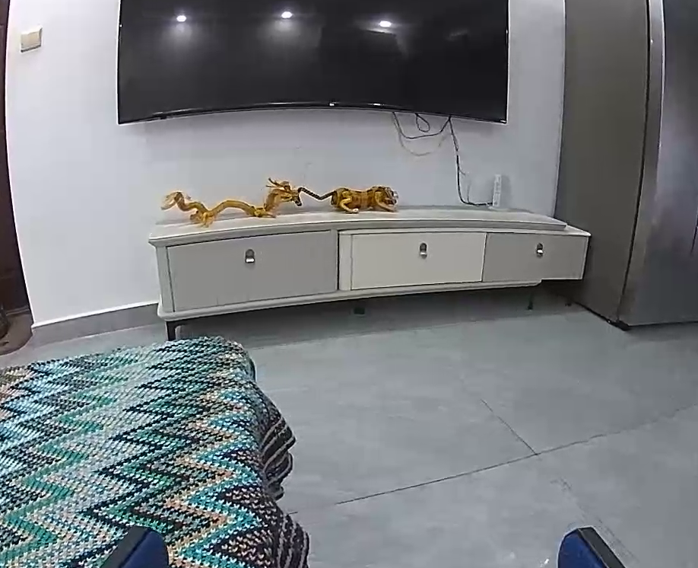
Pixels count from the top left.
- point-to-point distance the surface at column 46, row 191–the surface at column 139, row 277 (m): 0.54
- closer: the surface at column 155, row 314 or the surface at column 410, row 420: surface at column 410, row 420
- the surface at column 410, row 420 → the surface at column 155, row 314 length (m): 1.14
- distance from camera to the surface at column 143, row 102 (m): 1.49
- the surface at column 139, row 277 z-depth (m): 1.74
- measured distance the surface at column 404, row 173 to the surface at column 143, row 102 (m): 1.08
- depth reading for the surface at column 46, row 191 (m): 1.52
